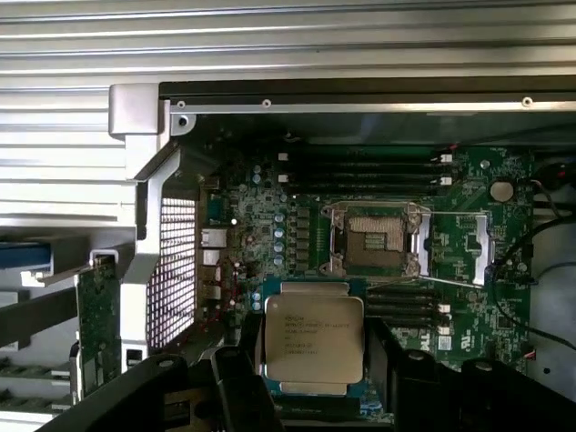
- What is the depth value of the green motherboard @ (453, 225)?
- That's 33.5 cm.
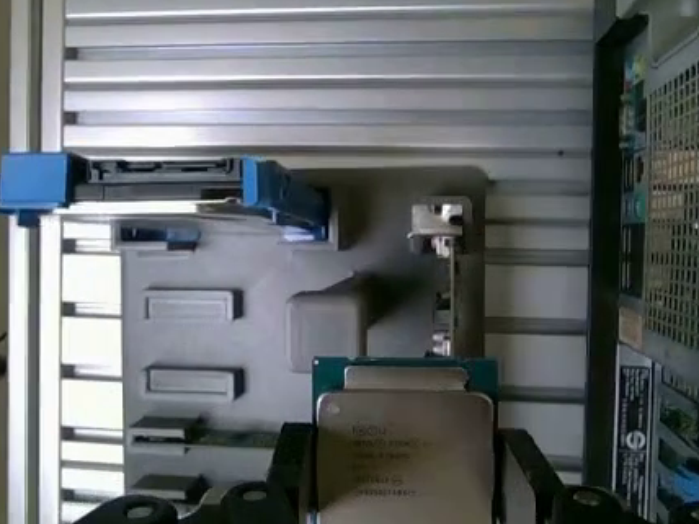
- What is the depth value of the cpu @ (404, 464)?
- That's 13.9 cm.
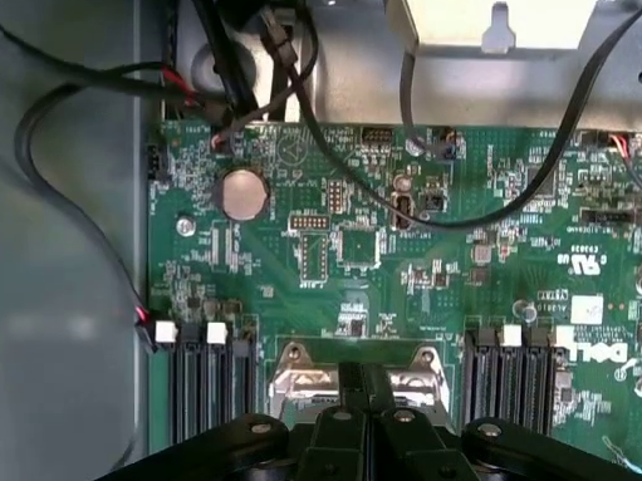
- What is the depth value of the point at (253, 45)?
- That's 21.9 cm.
